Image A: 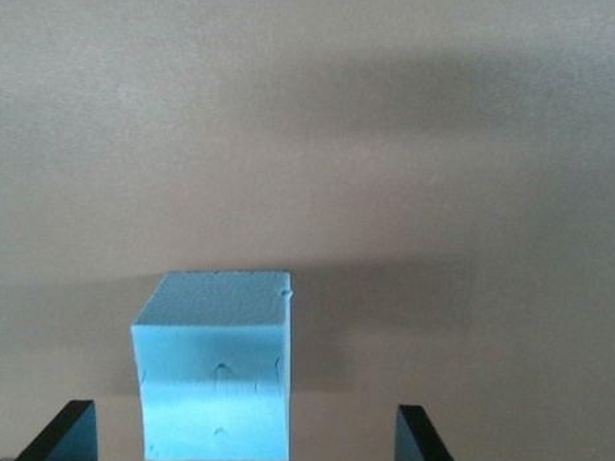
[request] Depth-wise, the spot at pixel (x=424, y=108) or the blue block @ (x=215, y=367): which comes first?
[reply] the blue block @ (x=215, y=367)
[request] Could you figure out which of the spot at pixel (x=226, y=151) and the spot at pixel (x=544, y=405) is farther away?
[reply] the spot at pixel (x=544, y=405)
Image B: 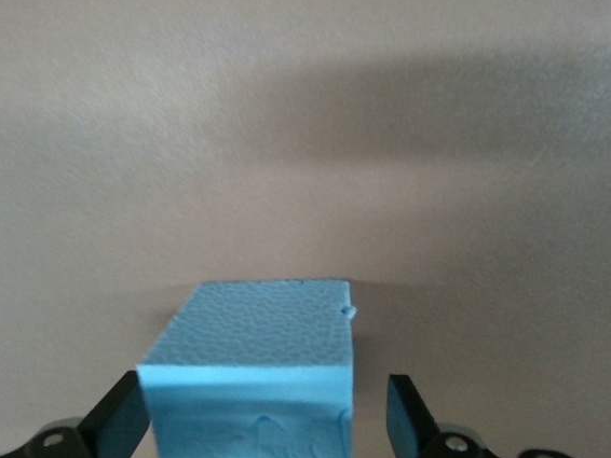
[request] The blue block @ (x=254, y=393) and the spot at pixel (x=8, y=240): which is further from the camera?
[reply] the spot at pixel (x=8, y=240)
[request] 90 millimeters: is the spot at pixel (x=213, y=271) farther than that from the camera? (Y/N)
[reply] Y
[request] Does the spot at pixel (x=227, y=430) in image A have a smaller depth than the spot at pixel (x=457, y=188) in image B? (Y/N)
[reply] N
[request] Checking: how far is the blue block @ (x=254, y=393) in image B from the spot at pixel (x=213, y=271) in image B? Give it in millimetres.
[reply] roughly 63 millimeters
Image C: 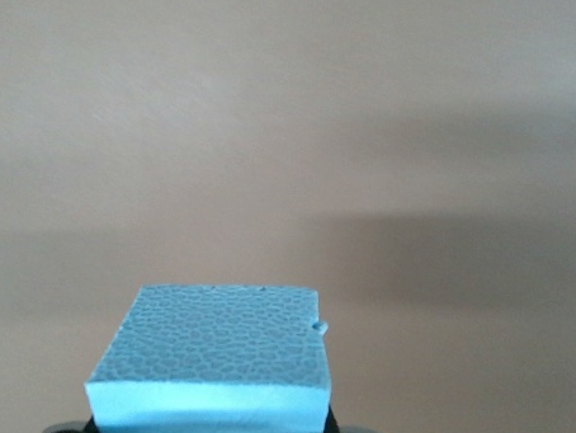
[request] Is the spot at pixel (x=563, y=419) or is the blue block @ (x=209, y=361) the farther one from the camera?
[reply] the spot at pixel (x=563, y=419)
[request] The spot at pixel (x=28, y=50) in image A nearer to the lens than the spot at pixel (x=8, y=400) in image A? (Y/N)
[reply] Y
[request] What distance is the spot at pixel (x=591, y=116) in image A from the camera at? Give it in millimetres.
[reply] roughly 221 millimeters
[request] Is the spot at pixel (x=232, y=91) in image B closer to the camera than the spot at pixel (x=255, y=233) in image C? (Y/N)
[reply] Y
